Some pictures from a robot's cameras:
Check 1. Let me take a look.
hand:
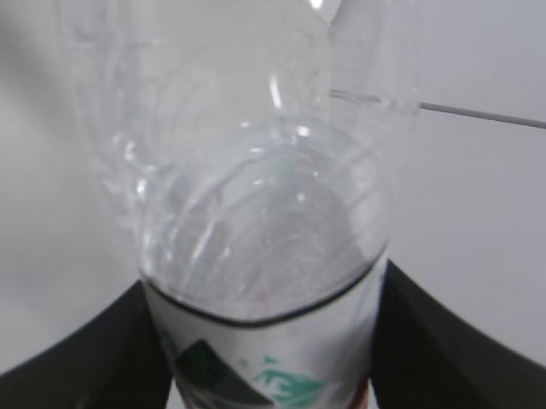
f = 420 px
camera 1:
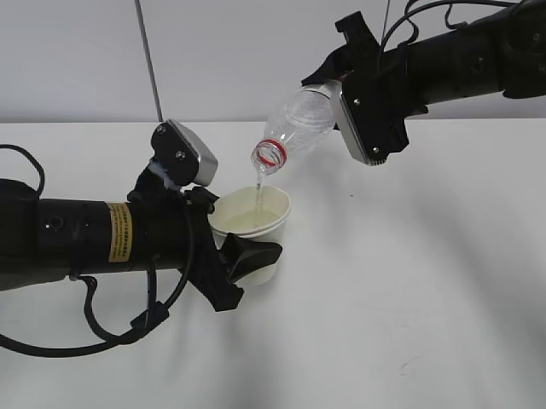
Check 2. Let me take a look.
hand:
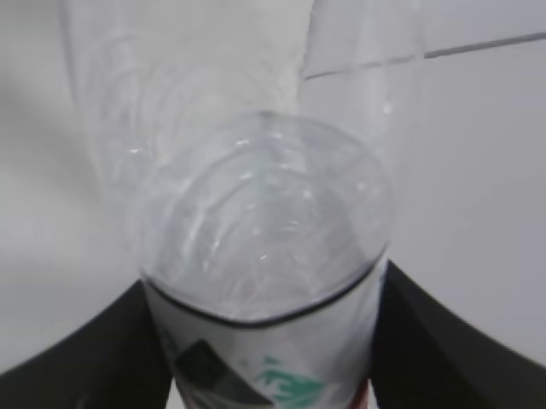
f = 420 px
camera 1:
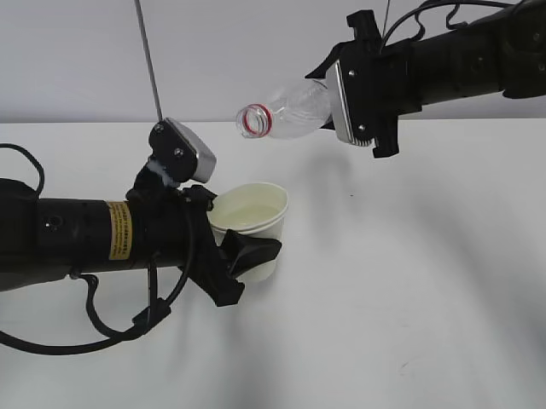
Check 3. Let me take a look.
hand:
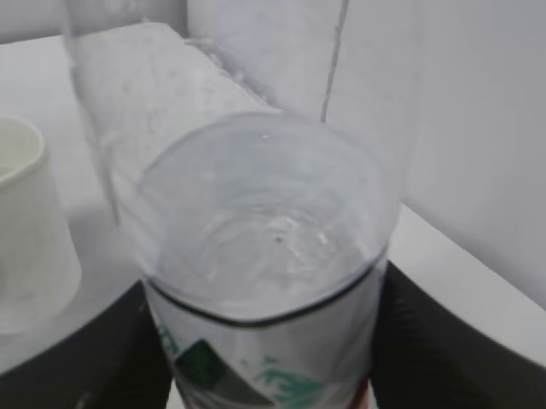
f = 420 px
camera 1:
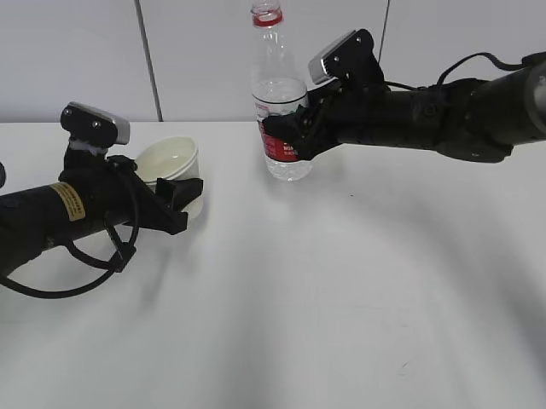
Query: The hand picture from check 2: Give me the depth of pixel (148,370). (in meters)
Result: 0.084
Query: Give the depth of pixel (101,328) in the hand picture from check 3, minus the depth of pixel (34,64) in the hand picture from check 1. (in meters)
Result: -0.118
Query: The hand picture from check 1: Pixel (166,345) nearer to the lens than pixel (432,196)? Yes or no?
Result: Yes
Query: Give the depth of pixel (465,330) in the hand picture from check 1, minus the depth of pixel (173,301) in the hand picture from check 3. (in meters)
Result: -0.021
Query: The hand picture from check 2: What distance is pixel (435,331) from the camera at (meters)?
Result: 0.078
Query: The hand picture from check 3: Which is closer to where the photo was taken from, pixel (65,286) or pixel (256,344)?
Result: pixel (256,344)
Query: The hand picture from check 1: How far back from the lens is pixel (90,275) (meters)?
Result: 0.258
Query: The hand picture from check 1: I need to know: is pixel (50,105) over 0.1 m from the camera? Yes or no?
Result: Yes
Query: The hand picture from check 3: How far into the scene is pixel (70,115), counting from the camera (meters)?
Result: 0.469
